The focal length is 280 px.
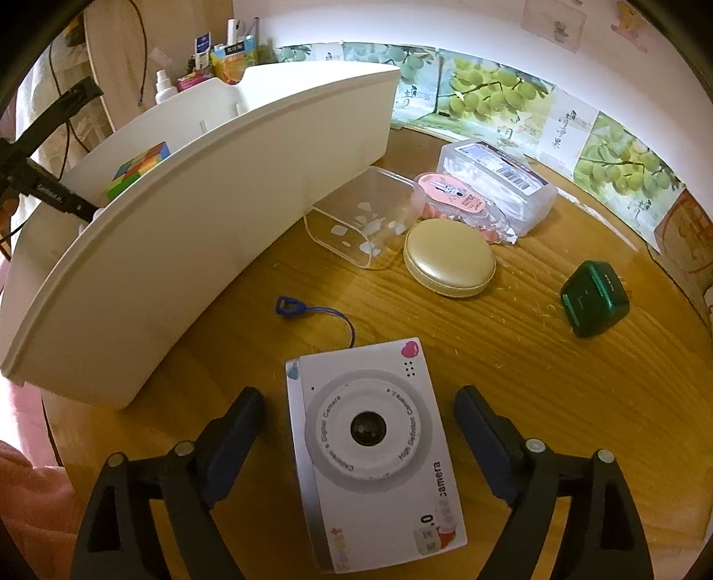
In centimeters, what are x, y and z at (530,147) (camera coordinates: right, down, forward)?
(21.9, -21.7, 25.7)

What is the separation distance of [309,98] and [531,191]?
0.153 meters

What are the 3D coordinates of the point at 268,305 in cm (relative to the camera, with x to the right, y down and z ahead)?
(-4.9, -0.5, 13.9)

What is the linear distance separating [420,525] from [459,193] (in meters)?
0.185

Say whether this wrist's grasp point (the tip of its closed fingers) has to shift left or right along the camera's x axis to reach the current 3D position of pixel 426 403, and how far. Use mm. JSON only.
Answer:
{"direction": "right", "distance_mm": 23}

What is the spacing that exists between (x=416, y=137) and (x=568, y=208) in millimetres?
174

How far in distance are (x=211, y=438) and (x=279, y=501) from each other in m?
0.046

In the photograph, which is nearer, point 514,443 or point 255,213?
point 514,443

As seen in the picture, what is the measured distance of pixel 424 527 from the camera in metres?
0.072

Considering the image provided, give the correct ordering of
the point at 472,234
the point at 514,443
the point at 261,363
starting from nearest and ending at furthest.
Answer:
the point at 514,443 < the point at 261,363 < the point at 472,234

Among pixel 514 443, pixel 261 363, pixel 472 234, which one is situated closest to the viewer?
pixel 514 443

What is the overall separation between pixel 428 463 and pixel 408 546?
32 millimetres

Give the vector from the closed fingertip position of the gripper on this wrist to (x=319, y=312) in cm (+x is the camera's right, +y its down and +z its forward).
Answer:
(-2.2, -3.7, 0.8)

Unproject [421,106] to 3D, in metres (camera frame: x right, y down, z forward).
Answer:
(0.084, -0.292, 0.297)

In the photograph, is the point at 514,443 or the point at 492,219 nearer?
the point at 514,443

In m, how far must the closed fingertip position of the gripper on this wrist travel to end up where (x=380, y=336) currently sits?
0.028

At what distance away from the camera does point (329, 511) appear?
0.249 feet

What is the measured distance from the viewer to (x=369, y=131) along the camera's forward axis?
168 millimetres

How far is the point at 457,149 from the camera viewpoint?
172 millimetres

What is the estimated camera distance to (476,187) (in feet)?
0.562

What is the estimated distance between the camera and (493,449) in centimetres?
7.3

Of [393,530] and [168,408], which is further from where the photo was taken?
[168,408]

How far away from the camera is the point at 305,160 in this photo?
0.135m

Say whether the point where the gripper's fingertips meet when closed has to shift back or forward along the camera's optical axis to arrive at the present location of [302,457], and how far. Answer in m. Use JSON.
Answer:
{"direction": "back", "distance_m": 0.043}

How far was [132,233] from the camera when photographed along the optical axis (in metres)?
0.071

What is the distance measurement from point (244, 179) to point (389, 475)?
136 mm

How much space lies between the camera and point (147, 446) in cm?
9.8
